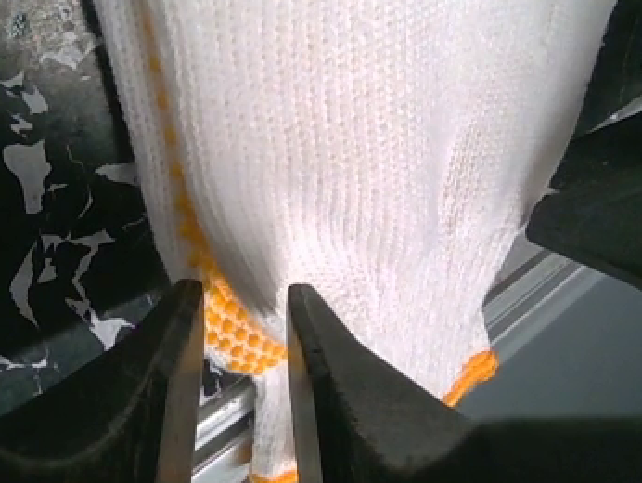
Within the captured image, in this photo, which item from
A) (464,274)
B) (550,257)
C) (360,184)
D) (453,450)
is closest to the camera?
(453,450)

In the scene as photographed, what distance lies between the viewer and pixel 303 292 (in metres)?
0.14

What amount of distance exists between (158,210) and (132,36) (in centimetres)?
3.6

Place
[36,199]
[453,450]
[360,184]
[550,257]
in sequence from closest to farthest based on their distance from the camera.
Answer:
[453,450], [36,199], [360,184], [550,257]

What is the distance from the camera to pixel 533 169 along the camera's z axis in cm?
19.9

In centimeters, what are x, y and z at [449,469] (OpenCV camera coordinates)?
(0.7, 1.3, 4.2)

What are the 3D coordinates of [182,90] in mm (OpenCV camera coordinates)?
(-22, -24, 113)

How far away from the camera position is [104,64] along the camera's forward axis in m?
0.12

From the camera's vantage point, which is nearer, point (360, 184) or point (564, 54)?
point (360, 184)

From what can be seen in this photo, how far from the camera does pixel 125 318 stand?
15.2cm

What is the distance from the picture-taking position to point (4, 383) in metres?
0.14

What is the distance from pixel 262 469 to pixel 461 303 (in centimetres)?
7.1

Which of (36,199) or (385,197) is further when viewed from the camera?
(385,197)

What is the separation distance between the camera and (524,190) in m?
0.20

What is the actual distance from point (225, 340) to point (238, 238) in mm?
31

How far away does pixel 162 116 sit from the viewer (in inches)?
4.71

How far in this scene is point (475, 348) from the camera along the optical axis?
0.23 meters

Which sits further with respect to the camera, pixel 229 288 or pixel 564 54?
pixel 564 54

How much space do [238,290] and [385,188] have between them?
0.04 metres

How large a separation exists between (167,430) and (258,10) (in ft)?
0.21

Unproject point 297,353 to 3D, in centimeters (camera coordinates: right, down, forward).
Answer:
(-0.4, 1.8, 11.8)

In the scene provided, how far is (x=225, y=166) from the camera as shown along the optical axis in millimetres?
125

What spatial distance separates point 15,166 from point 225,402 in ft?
0.32
